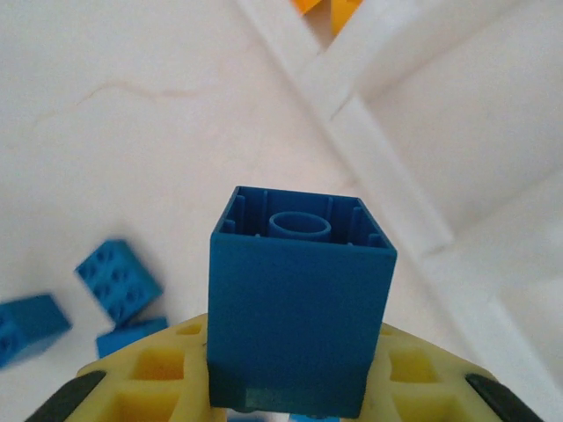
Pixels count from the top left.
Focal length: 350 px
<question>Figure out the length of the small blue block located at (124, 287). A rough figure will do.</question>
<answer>0.05m</answer>
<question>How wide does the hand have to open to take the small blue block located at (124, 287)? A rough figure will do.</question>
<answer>0.03m</answer>
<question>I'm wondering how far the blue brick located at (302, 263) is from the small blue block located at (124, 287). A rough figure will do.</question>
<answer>0.19m</answer>
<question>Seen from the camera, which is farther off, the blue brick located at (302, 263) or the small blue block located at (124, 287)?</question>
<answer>the small blue block</answer>
